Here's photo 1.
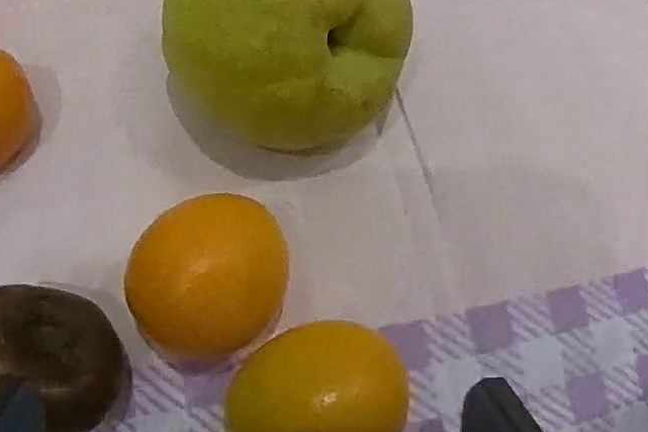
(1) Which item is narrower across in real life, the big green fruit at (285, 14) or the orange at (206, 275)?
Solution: orange
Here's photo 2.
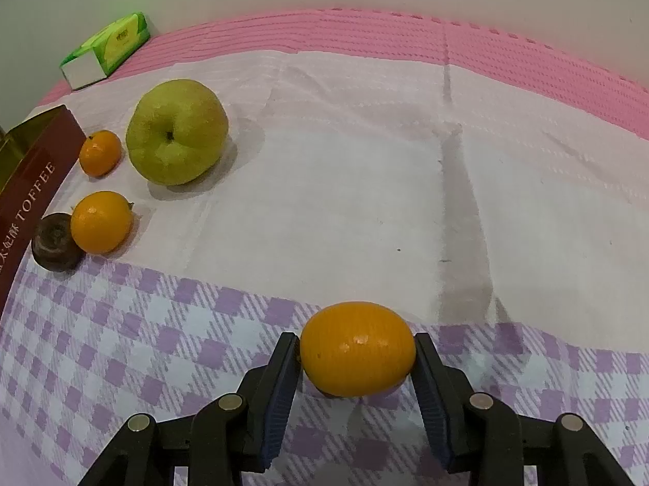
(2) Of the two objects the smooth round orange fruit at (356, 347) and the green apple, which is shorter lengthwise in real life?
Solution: smooth round orange fruit
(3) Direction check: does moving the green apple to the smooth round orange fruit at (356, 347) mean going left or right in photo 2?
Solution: right
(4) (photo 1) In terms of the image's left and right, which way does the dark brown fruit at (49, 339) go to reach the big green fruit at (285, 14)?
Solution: right
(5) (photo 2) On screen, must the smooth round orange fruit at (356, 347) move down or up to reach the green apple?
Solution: up
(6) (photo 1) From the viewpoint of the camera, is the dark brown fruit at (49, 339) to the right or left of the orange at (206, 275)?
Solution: left
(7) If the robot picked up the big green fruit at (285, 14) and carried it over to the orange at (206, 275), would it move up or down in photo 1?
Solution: down
